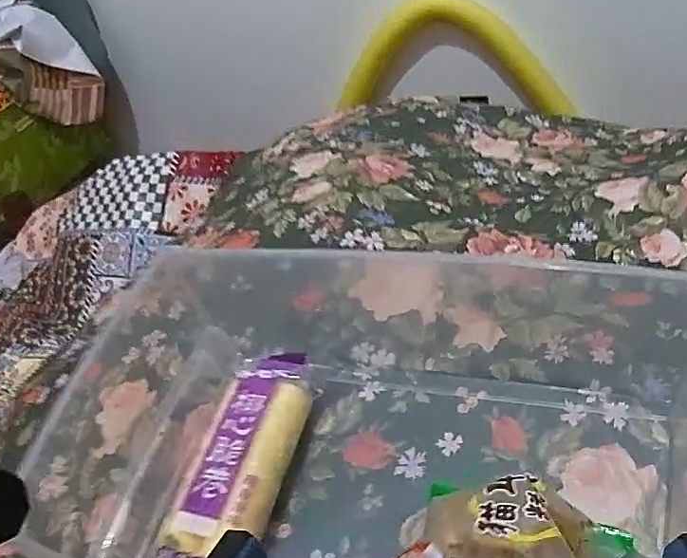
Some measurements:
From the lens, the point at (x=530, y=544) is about six inches away.
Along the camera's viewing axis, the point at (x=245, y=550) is four inches out.
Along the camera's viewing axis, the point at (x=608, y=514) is eight inches out.
